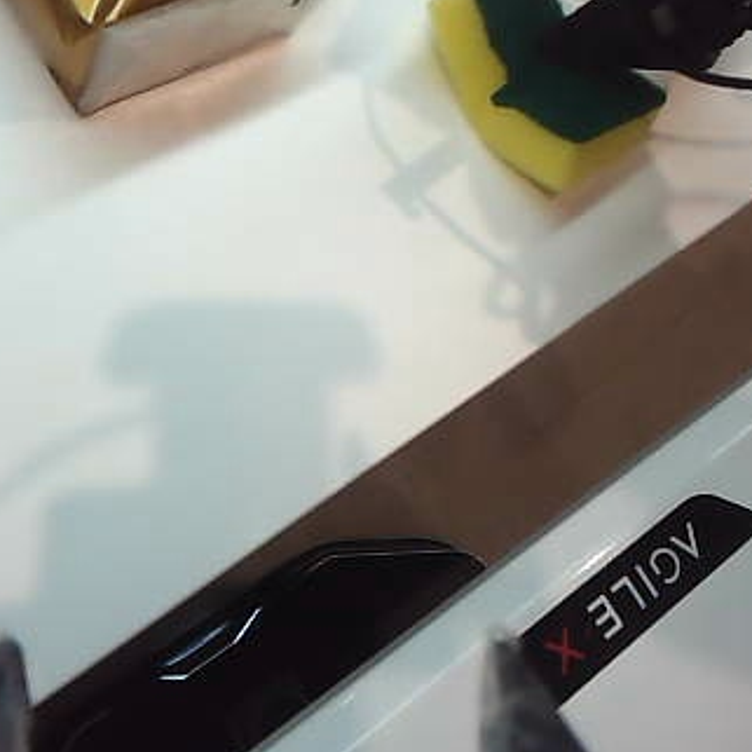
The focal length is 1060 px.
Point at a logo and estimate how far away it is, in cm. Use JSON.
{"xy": [589, 629], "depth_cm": 39.2}
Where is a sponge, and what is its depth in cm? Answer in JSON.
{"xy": [558, 122], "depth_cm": 44.7}
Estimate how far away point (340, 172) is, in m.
0.42
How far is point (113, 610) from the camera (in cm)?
33.9
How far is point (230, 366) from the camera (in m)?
0.38
